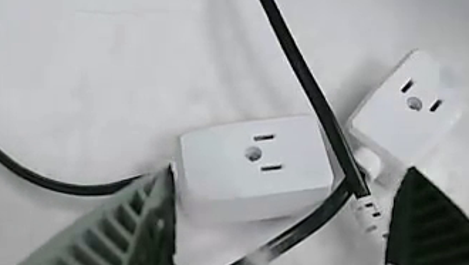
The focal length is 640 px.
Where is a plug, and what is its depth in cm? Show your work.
Position in the image: (255, 168)
Edges: (248, 121), (259, 219)
Size in pixels = √((259 − 248)² + (219 − 121)²) = 99 px
Physical size ≈ 3.0 cm
Distance = focal length × physical size / size in pixels = 640 × 3.0 / 99 = 19.4 cm
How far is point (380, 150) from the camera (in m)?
0.207
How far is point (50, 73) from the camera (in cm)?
22.9
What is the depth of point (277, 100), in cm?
23.2
